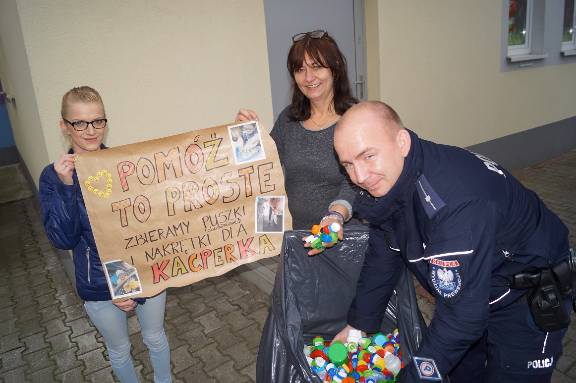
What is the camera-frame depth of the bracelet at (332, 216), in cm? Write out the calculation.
Opposite edges: (322, 217), (344, 222)
Real size across the line of sight ≈ 6.9 cm
Apparent size = √((344 − 322)² + (222 − 217)²) = 23 px
Focal length ≈ 430 px
Depth = focal length × real size ÷ apparent size = 430 × 6.9 ÷ 23 = 129.0 cm
